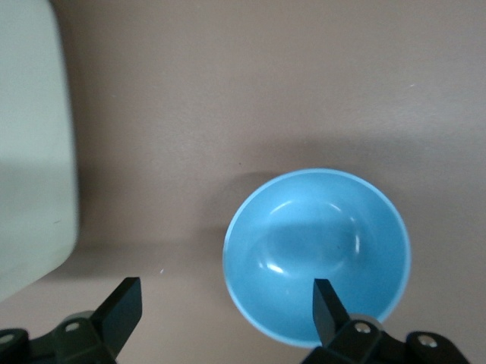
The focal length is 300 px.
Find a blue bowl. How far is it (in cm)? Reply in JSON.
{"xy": [313, 224], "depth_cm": 25.1}
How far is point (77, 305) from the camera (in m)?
0.275
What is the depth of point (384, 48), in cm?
24.5
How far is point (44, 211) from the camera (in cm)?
20.4
